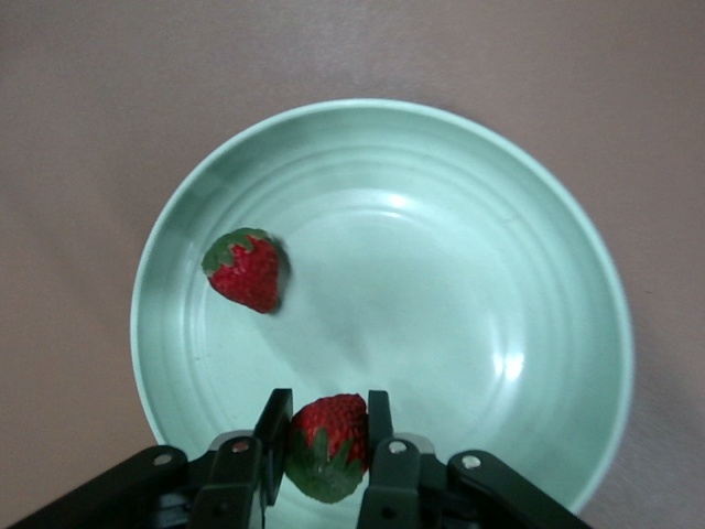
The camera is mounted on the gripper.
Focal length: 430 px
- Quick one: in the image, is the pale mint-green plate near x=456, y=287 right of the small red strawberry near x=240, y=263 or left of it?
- Right
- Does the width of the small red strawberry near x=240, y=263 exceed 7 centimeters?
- No
